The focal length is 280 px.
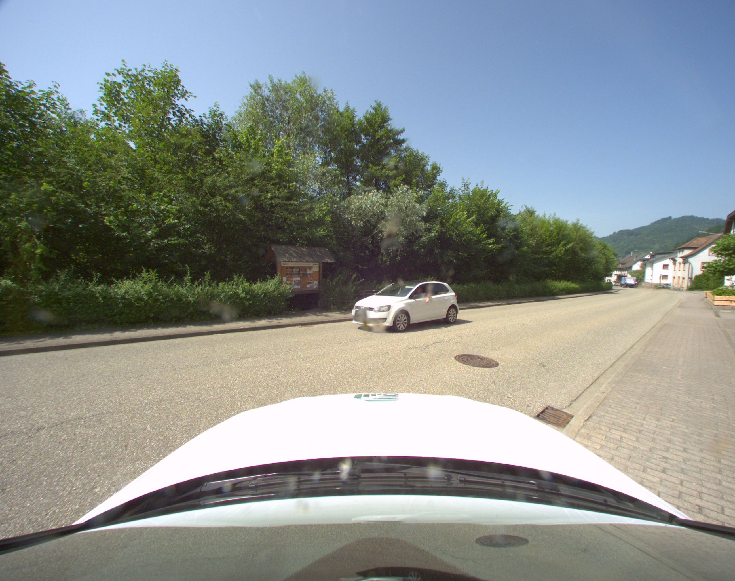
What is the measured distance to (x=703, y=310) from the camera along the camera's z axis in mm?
16736

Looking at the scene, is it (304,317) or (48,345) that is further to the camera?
(304,317)

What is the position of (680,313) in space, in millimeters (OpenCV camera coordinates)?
(16294, 1310, 14560)

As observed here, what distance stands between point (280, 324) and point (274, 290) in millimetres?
1763

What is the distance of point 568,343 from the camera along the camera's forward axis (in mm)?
6991

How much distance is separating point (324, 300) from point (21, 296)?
27.3 feet

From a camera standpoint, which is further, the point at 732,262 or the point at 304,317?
the point at 732,262

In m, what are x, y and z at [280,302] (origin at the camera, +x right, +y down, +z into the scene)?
(-3.27, 0.48, 9.72)

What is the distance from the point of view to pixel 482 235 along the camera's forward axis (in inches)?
744

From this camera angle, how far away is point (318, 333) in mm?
7324

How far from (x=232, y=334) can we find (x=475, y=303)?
1410 centimetres

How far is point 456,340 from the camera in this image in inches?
271

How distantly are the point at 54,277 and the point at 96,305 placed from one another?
2.48 metres

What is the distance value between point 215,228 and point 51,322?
5.13m

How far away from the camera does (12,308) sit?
19.6 ft

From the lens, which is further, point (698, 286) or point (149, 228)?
point (698, 286)

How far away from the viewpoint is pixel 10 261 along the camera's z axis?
7.05 metres

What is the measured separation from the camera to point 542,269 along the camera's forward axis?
33.9m

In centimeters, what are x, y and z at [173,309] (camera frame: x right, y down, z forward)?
(-563, 58, 779)

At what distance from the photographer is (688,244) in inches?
2343

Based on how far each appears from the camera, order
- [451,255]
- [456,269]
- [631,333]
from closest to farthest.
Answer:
1. [631,333]
2. [451,255]
3. [456,269]

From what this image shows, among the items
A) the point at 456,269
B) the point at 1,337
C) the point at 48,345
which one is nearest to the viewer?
the point at 48,345

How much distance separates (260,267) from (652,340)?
13.3 m
